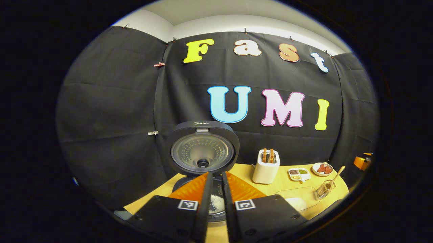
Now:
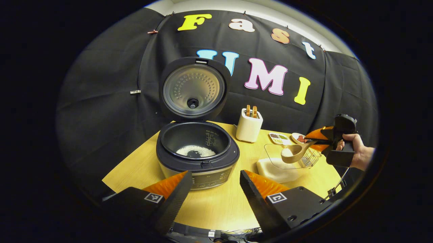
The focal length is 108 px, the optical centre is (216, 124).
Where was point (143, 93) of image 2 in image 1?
[161, 134]
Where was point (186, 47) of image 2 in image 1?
[196, 84]
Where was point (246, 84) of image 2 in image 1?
[263, 122]
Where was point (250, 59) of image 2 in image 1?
[264, 91]
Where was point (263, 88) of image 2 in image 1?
[281, 123]
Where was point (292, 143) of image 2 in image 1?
[311, 176]
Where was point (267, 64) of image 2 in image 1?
[282, 94]
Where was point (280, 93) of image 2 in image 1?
[300, 124]
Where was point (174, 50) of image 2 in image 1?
[185, 88]
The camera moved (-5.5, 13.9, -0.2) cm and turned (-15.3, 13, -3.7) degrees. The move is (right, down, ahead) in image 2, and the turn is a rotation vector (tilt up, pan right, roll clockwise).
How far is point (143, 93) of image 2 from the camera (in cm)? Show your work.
In image 1: (161, 134)
Lens distortion: too large to triangulate
Depth by eye ≈ 74.7 cm
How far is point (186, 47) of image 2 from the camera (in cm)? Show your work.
In image 1: (196, 84)
Lens distortion: too large to triangulate
Depth by eye ≈ 65.7 cm
